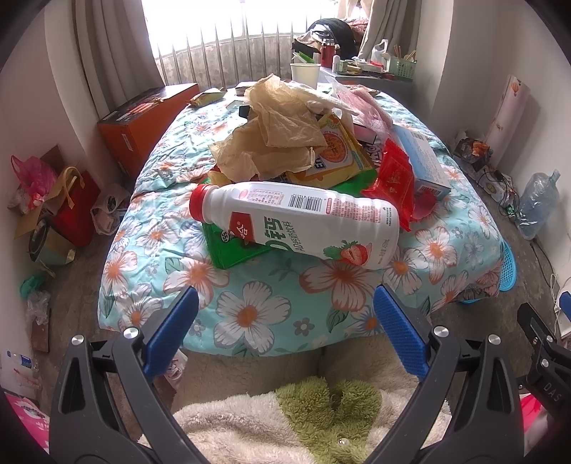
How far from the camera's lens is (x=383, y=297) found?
0.098 meters

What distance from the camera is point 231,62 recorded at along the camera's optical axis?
1728 millimetres

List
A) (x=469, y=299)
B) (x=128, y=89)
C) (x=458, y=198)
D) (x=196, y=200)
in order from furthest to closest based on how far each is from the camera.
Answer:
1. (x=128, y=89)
2. (x=469, y=299)
3. (x=458, y=198)
4. (x=196, y=200)

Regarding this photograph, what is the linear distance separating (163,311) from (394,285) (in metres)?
0.199

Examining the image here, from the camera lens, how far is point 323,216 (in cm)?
17.3

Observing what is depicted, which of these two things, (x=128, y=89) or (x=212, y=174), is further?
(x=128, y=89)

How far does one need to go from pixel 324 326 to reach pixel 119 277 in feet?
0.764

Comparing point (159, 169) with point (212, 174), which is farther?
point (159, 169)

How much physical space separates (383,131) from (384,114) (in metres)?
0.066

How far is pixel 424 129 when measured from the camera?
0.381m

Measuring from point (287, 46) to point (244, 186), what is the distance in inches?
92.75

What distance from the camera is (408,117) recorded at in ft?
1.341

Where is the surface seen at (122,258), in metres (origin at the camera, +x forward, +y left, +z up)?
(0.213, 0.204, -0.038)

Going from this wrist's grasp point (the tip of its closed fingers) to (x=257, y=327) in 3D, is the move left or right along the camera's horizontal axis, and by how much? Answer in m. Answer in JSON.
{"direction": "left", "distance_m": 0.026}

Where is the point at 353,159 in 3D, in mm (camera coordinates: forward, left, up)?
(247, -80, 82)

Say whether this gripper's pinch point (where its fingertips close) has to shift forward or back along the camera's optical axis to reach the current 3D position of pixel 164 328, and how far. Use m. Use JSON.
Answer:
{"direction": "back", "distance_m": 0.059}

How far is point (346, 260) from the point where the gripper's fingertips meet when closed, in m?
0.075

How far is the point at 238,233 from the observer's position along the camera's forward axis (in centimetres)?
19.6

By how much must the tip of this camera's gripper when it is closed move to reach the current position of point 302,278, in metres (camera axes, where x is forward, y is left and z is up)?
(0.072, -0.014, -0.013)

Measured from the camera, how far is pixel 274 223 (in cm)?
18.1

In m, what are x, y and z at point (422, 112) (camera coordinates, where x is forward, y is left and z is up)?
(1.112, -0.907, 0.768)

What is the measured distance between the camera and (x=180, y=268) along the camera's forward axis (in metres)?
0.209

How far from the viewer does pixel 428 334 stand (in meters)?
0.064

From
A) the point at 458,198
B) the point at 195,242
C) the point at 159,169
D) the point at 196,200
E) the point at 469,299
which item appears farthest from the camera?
the point at 469,299

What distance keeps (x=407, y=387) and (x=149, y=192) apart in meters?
0.425

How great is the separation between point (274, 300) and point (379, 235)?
0.106 m

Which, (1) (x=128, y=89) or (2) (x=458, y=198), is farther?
(1) (x=128, y=89)
